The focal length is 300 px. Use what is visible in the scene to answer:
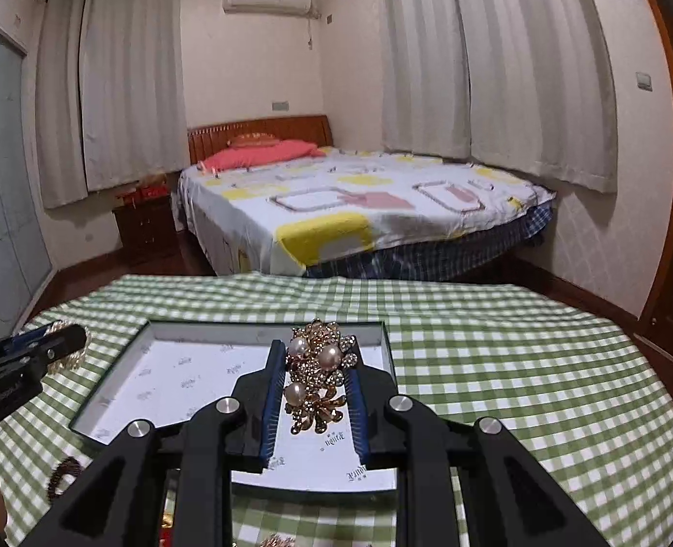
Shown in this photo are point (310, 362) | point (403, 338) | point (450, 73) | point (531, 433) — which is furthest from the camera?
point (450, 73)

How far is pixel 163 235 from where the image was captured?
196.2cm

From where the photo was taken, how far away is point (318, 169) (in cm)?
140.9

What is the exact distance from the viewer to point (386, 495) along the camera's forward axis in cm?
17.0

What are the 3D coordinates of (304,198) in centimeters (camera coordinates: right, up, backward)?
(-8.8, 20.8, -80.9)

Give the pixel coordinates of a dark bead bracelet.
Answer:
[62, 473]

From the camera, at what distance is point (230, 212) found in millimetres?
822

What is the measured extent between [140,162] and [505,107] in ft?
8.40

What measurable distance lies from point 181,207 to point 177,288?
79.37 inches

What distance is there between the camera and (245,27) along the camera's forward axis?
193.4 cm

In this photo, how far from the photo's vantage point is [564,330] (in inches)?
13.90

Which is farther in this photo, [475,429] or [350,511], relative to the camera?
[350,511]

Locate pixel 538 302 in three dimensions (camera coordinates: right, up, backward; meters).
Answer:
(0.375, -0.051, -0.455)

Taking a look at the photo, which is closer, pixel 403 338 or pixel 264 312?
pixel 403 338

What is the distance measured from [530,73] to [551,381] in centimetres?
150.6

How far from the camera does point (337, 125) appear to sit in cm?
264.3

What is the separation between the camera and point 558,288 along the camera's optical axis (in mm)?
1307

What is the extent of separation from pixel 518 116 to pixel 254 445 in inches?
66.77
